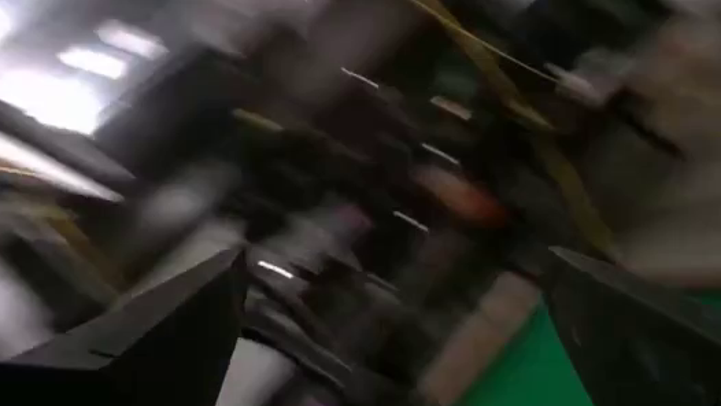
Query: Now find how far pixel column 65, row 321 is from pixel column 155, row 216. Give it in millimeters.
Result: About 703mm.
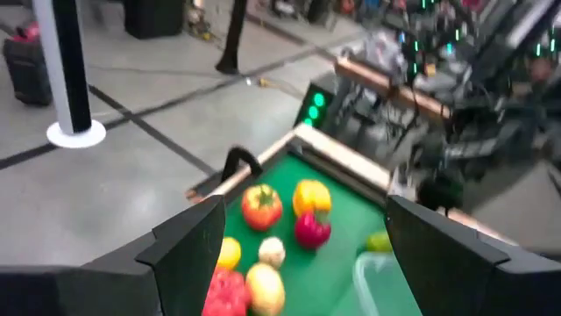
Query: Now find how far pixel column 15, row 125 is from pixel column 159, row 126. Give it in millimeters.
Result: About 790mm.
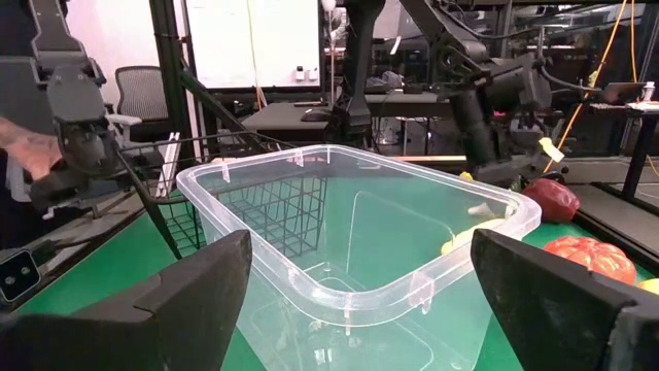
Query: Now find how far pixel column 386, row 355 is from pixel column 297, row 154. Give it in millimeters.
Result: About 216mm.
